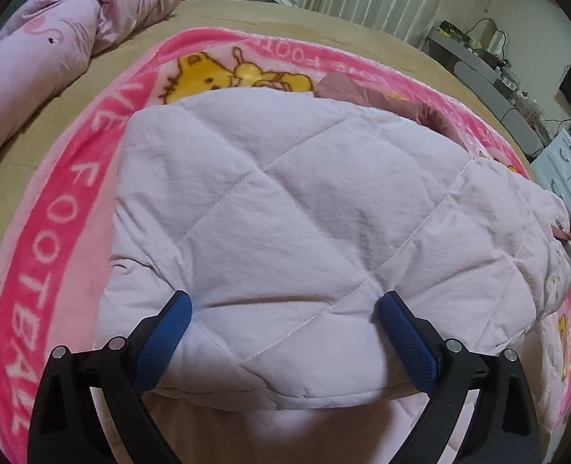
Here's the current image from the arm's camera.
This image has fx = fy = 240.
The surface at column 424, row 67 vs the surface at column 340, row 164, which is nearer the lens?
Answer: surface at column 340, row 164
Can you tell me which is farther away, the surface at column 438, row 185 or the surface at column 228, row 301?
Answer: surface at column 438, row 185
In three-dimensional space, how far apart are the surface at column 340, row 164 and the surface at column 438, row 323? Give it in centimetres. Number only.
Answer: 9.3
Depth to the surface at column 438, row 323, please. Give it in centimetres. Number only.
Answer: 8.9
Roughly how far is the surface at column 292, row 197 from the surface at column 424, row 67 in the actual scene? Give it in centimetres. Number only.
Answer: 107.3
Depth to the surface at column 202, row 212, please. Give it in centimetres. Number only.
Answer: 10.6
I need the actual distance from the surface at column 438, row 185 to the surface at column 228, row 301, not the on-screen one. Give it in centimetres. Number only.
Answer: 13.2
